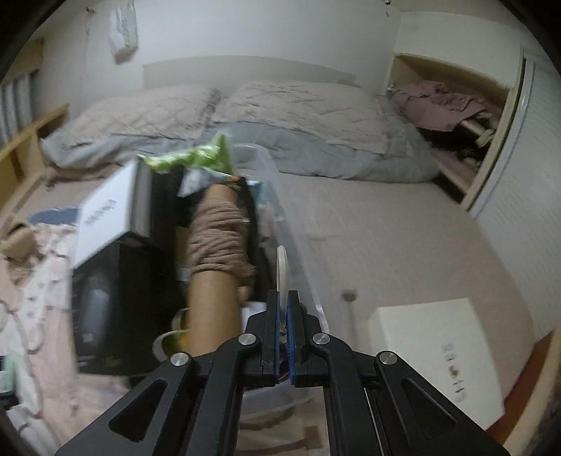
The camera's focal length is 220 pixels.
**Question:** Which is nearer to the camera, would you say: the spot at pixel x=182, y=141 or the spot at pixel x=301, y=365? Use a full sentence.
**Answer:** Comparing the spot at pixel x=182, y=141 with the spot at pixel x=301, y=365, the nearer to the camera is the spot at pixel x=301, y=365.

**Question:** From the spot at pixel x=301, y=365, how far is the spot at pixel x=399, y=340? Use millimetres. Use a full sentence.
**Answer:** The distance separating the spot at pixel x=301, y=365 and the spot at pixel x=399, y=340 is roughly 303 millimetres.

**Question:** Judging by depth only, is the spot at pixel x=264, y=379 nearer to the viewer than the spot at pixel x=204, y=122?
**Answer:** yes

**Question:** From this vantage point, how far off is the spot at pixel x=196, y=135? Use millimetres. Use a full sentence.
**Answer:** The spot at pixel x=196, y=135 lies at roughly 617 millimetres from the camera.

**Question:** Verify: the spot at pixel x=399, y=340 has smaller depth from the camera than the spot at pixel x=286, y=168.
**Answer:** yes

